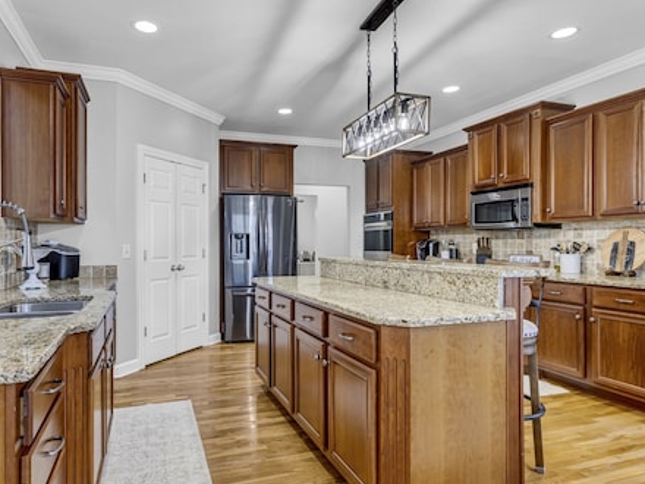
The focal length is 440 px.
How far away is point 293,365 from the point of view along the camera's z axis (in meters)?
2.64

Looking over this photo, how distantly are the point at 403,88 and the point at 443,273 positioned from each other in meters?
2.71

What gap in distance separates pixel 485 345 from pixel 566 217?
2661 millimetres

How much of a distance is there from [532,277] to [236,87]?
3.27 metres

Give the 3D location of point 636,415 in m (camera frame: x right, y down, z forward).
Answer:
(2.11, 1.19, 3.23)

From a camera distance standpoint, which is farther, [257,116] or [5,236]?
[257,116]

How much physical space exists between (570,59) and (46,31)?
407 centimetres

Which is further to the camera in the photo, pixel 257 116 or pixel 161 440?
pixel 257 116

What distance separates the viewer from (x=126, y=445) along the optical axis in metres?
2.42

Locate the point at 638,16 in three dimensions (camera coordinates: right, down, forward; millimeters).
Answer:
(2058, -1481, 3190)

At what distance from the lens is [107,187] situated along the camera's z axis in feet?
12.1

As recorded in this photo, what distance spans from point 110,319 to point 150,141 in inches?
89.9

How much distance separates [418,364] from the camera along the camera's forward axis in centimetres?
172

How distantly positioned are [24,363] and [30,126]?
7.72ft

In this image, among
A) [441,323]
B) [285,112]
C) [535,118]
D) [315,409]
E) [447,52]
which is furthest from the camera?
[285,112]

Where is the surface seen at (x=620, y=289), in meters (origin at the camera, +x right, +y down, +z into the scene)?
(2.07, 0.34, 3.34)

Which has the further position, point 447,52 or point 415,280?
point 447,52

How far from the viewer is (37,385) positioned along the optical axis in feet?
3.50

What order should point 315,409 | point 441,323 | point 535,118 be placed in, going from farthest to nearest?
point 535,118 → point 315,409 → point 441,323

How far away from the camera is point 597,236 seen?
4088 millimetres

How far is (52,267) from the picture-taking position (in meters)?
3.14

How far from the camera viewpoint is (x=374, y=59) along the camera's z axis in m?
3.64

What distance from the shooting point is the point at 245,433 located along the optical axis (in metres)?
2.68
